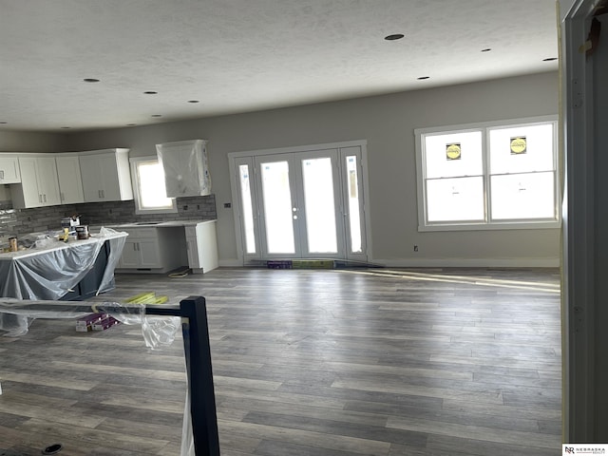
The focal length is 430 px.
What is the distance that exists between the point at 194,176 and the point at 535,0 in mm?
5757

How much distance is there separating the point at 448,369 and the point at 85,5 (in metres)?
3.54

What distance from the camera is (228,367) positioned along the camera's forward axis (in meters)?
3.62

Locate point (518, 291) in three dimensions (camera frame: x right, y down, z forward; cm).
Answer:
(254, 75, 514)

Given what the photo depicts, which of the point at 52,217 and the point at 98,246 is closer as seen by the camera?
the point at 98,246

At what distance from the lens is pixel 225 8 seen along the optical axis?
294cm

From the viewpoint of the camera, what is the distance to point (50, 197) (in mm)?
7977

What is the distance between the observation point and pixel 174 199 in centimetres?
814

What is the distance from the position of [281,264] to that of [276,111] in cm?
261

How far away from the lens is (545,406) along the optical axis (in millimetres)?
2715

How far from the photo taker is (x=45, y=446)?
2.67 metres

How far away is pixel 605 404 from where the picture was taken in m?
1.73

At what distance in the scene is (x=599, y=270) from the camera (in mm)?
1674

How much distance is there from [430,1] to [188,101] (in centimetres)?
392

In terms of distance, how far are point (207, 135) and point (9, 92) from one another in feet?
11.0

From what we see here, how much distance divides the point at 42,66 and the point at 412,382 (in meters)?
4.16

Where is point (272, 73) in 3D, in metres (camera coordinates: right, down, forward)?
(-0.35, -1.72, 4.82)

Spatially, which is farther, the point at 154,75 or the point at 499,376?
the point at 154,75

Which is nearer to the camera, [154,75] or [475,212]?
[154,75]

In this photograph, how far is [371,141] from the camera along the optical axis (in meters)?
6.83

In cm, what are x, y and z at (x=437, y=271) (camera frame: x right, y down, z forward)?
(200, 65, 649)

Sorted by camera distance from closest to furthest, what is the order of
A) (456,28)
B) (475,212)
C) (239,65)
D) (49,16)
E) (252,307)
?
(49,16), (456,28), (239,65), (252,307), (475,212)

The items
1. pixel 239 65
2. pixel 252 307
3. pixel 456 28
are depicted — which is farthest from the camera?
pixel 252 307
